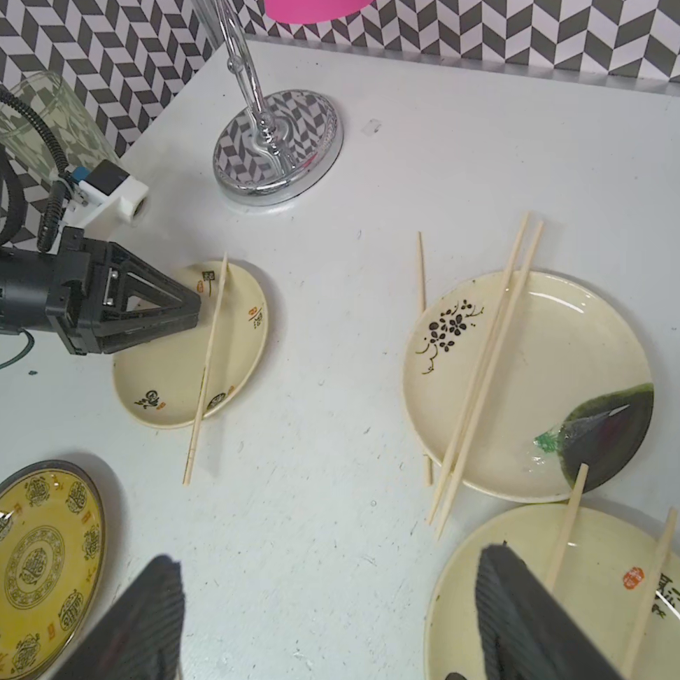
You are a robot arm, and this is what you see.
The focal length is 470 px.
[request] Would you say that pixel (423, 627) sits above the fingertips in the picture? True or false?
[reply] False.
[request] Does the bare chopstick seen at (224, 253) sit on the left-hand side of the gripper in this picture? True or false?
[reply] True.
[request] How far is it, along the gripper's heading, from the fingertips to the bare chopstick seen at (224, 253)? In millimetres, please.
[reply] Around 370mm.
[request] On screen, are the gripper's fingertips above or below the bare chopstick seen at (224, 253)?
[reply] Below.
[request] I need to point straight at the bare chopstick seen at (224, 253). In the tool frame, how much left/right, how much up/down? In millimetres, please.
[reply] Left by 72mm; down by 73mm.
